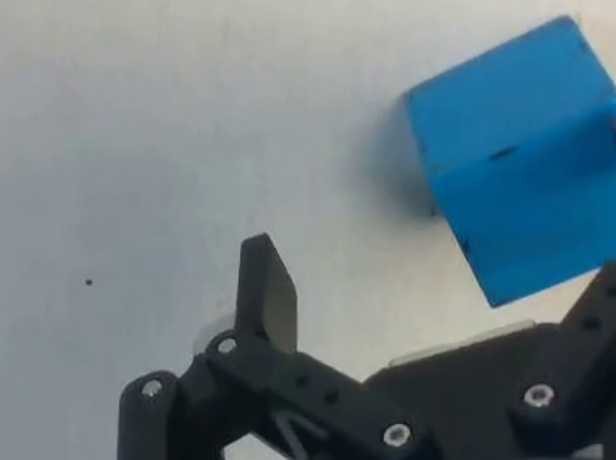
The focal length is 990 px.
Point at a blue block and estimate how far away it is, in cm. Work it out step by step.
Position in the image: (510, 126)
Endpoints: (482, 53), (586, 270)
Size in pixels = sqrt((586 - 482)^2 + (270 - 53)^2) = 241 px
True size: about 6.6 cm
Distance = focal length * true size / size in pixels = 990 * 6.6 / 241 = 27.1 cm
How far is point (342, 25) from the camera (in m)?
0.273
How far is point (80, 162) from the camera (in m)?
0.298
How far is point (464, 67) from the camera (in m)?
0.277
